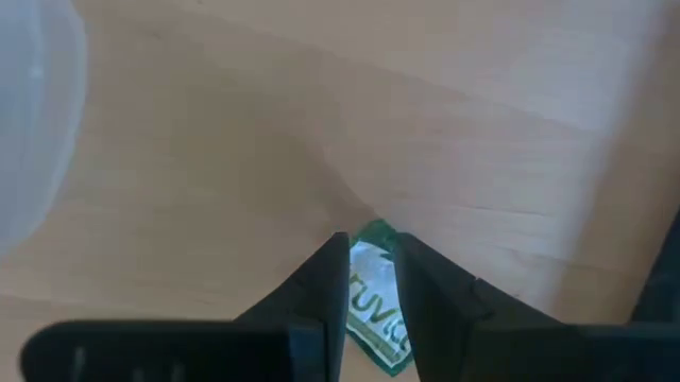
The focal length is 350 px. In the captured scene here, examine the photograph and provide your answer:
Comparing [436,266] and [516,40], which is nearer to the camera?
[436,266]

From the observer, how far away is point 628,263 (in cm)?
13.4

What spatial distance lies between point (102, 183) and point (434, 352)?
10.3 cm

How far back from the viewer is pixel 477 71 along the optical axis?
0.110 meters

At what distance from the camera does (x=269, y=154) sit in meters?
0.107

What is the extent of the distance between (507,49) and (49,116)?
138 millimetres

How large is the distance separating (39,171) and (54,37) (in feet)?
0.123

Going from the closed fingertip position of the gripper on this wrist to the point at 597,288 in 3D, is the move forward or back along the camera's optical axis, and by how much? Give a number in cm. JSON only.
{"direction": "forward", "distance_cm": 2.6}

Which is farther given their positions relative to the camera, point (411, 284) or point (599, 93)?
point (599, 93)

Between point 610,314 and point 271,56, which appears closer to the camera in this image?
point 271,56

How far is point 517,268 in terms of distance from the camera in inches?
5.03

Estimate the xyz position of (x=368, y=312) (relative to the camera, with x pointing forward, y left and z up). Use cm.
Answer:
(11.5, -1.0, -4.1)

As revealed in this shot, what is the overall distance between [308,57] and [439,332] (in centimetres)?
8.2

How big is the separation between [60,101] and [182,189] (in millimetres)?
40

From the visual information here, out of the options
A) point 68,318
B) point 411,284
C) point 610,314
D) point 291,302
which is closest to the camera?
point 291,302

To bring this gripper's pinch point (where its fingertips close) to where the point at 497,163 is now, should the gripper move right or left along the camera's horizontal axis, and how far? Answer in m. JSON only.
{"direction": "right", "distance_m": 0.044}

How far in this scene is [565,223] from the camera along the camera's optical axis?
0.415ft

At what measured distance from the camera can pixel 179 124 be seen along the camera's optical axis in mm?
102

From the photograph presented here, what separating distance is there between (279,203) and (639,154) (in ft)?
0.427

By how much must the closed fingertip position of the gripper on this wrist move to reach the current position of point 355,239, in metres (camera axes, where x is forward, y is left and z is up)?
(0.006, 0.005, 0.002)

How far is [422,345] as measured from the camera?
0.270 feet

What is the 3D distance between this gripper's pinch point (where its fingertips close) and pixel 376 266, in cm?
0.9

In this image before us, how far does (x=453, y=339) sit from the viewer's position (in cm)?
6.6

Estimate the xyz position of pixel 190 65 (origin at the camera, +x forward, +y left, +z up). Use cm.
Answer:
(9.8, 4.3, 3.6)

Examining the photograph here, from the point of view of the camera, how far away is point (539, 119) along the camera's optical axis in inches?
4.59

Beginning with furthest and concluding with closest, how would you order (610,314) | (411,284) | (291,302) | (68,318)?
1. (610,314)
2. (68,318)
3. (411,284)
4. (291,302)

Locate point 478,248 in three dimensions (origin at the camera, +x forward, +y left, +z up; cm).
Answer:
(12.4, -5.0, -2.1)
